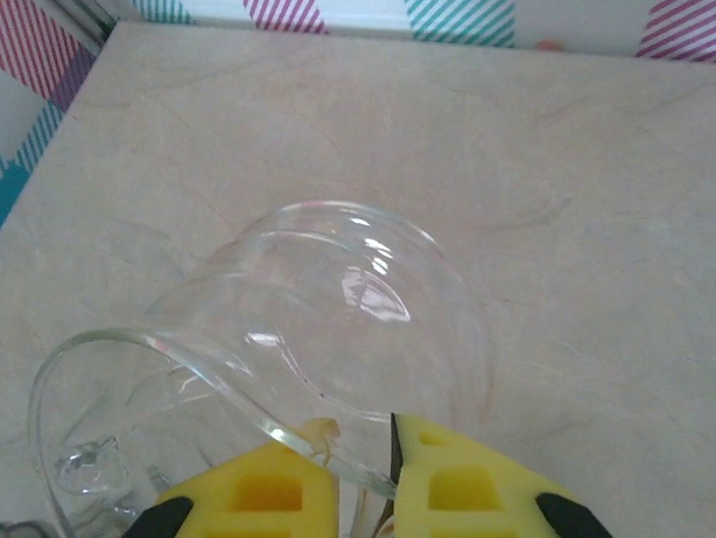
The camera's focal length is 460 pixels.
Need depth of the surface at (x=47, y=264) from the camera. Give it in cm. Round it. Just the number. 45
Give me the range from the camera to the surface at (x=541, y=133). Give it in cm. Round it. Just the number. 33
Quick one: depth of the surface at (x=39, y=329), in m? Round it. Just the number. 0.42
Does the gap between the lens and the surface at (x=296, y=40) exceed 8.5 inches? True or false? True.
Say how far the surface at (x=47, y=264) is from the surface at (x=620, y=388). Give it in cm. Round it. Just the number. 50
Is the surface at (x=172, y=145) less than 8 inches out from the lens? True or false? False.
